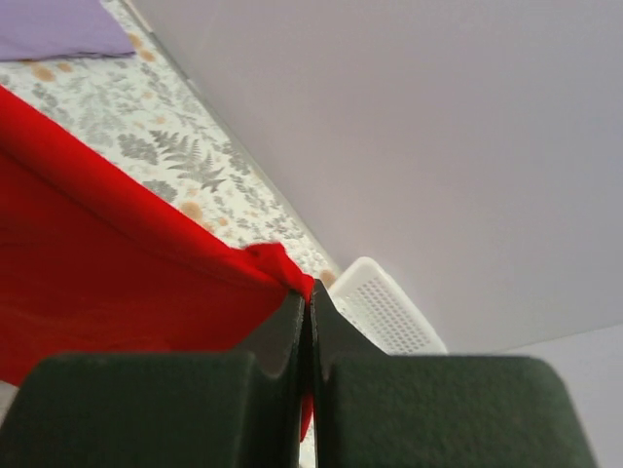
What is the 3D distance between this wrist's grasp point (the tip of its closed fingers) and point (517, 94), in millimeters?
496

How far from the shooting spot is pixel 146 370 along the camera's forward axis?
0.03 meters

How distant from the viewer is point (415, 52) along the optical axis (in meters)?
0.55

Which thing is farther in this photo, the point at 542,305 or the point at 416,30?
the point at 542,305

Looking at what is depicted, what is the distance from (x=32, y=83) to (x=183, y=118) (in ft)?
0.78

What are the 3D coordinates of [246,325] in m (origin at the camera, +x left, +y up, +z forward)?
(0.026, -0.034, 0.151)

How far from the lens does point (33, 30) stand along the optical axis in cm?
61.7

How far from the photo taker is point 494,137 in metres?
0.54

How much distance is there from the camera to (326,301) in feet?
0.38

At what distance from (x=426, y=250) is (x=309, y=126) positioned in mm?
311

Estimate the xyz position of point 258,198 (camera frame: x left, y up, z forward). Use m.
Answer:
(0.105, 0.079, 0.756)

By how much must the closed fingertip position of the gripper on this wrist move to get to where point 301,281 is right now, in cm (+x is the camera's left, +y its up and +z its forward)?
(0.2, 0.4, -1.6)

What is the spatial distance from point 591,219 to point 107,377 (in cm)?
63.3

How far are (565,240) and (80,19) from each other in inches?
34.96

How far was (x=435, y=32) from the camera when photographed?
1.724 ft

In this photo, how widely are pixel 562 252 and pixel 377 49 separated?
0.41 meters

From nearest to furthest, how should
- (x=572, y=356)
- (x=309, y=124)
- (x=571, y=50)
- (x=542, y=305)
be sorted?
(x=571, y=50), (x=572, y=356), (x=542, y=305), (x=309, y=124)

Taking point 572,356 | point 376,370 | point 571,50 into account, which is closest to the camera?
point 376,370

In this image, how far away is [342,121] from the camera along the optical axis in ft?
2.18

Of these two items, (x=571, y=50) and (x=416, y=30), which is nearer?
(x=571, y=50)

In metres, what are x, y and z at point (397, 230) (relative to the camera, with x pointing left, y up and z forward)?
(-0.157, 0.014, 0.700)

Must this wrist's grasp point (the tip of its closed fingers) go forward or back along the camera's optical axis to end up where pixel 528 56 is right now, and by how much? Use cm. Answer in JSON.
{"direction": "forward", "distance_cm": 33.1}

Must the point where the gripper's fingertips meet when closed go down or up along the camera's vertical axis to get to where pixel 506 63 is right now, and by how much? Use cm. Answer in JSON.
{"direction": "up", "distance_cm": 24.8}

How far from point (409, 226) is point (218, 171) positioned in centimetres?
37.1

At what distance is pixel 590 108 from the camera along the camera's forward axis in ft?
1.54

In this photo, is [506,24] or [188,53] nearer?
[506,24]

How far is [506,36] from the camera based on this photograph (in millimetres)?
483
